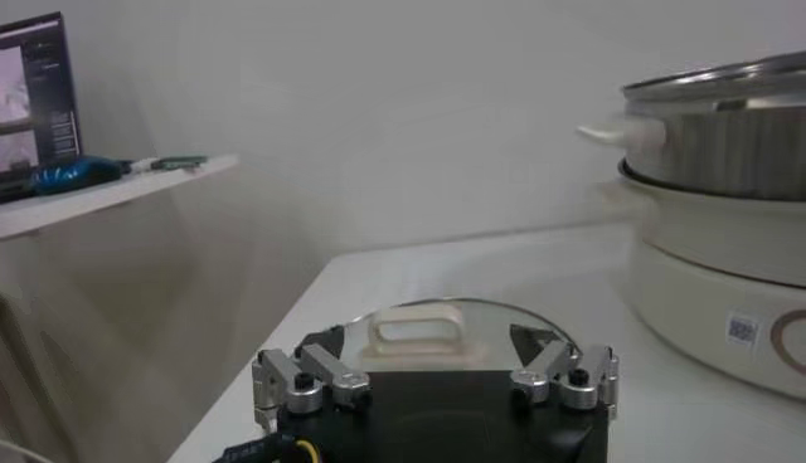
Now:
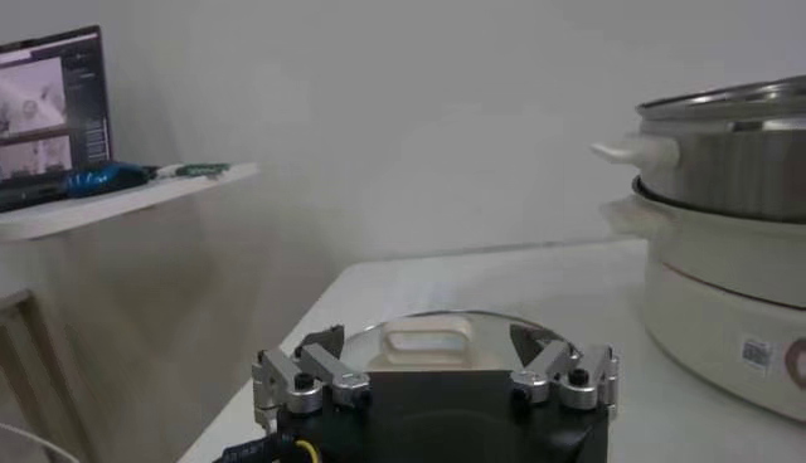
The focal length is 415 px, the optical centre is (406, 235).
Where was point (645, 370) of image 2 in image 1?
[633, 350]
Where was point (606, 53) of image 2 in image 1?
[587, 36]
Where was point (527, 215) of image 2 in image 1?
[511, 201]
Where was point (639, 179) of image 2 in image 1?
[624, 161]
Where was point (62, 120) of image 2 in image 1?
[25, 113]
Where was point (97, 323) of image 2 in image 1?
[75, 325]
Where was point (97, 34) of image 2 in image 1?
[58, 22]
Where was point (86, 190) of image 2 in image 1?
[55, 187]
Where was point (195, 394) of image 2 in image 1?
[182, 392]
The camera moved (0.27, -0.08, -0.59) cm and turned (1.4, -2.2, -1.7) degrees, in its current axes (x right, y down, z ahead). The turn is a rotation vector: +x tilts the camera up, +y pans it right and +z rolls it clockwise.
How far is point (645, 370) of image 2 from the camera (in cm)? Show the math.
Same point in image 1: (633, 350)
Lens distortion: small
Corrected for the turn = (633, 350) rotated by (-1.4, 2.2, 1.7) degrees = (652, 371)
Shift in x = 652 - 645 = 7 px, too small to triangulate
Depth ≈ 35.2 cm
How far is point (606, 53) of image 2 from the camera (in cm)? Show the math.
Same point in image 1: (587, 36)
Lens distortion: small
Corrected for the turn = (587, 36) rotated by (-1.4, 2.2, 1.7) degrees = (610, 51)
Shift in x = 610 - 606 = 4 px, too small to triangulate
Depth ≈ 59.4 cm
